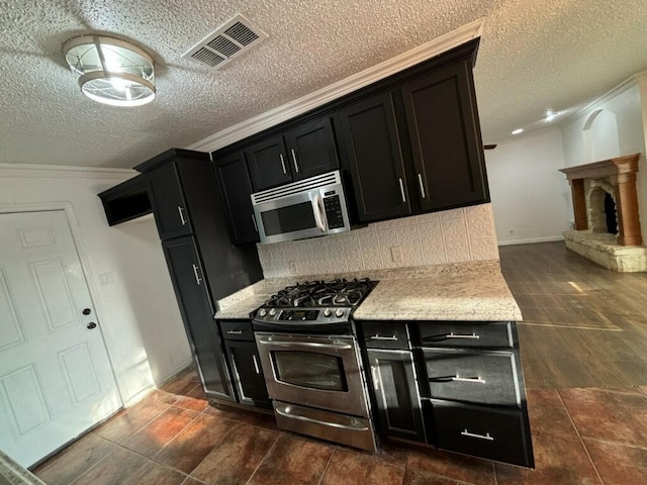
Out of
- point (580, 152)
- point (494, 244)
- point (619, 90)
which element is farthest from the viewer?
point (580, 152)

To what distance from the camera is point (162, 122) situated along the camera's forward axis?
206cm

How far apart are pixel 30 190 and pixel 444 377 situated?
355cm

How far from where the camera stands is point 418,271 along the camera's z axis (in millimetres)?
2045

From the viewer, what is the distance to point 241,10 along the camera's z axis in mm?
1136

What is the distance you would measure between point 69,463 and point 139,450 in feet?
1.89

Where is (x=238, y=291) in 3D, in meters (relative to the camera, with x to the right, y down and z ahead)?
(-0.77, 0.44, 2.42)

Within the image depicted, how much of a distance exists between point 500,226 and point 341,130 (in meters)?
6.48

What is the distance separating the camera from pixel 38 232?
7.77 ft

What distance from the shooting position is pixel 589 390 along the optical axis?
1868 mm

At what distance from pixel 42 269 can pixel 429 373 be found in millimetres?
3219

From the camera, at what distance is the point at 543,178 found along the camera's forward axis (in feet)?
20.1

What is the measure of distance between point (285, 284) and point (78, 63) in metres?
1.97

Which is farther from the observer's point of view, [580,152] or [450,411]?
[580,152]

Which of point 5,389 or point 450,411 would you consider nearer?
point 450,411

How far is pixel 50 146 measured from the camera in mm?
2064

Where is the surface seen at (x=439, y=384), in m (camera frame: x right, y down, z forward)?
(0.63, 0.77, 1.45)

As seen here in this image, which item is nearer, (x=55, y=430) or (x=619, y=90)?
(x=55, y=430)

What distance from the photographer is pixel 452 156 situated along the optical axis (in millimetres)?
1557

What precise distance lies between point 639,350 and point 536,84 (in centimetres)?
273

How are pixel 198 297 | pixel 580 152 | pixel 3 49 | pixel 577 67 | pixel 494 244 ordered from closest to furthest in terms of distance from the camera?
pixel 3 49
pixel 494 244
pixel 198 297
pixel 577 67
pixel 580 152

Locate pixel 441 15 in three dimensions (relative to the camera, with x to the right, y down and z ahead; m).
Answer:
(0.61, -1.17, 1.38)

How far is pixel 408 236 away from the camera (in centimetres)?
207
